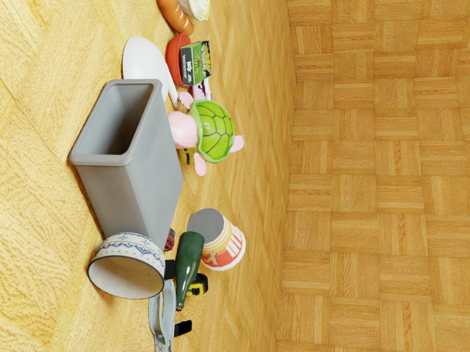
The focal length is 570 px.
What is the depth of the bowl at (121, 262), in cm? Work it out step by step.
Opposite edges: (87, 267), (164, 267)
Physical size ≈ 11.6 cm
Apparent size = 164 − 87 = 77 px
Distance = focal length × physical size / apparent size = 570 × 11.6 / 77 = 85.9 cm
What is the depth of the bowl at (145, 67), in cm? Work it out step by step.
Opposite edges: (130, 37), (164, 100)
Physical size ≈ 12.8 cm
Apparent size = √((164 − 130)² + (100 − 37)²) = 72 px
Distance = focal length × physical size / apparent size = 570 × 12.8 / 72 = 101.3 cm
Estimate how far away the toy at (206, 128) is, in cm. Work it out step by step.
Opposite edges: (179, 92), (226, 157)
Physical size ≈ 16.9 cm
Apparent size = √((226 − 179)² + (157 − 92)²) = 80 px
Distance = focal length × physical size / apparent size = 570 × 16.9 / 80 = 120.4 cm
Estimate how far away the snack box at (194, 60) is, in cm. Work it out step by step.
Opposite edges: (195, 42), (195, 84)
Physical size ≈ 9.3 cm
Apparent size = 84 − 42 = 42 px
Distance = focal length × physical size / apparent size = 570 × 9.3 / 42 = 126.2 cm
